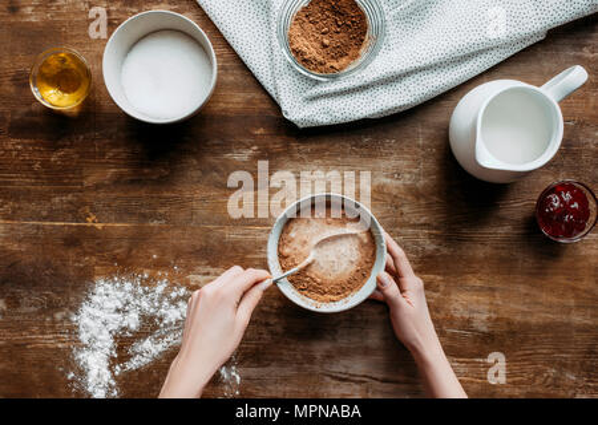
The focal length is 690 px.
Would you mind estimating how wide the white ceramic bowl at [352, 296] is?
Approximately 129 millimeters.
Is the jar of honey at [60, 79] small enough across to fit a 140 millimeters opening? True or false?
True.
Depth of the white bowl of sugar at [160, 67] from the viewer?
Approximately 805 millimeters.
Figure out the length of the white ceramic pitcher.
Approximately 171 millimeters.
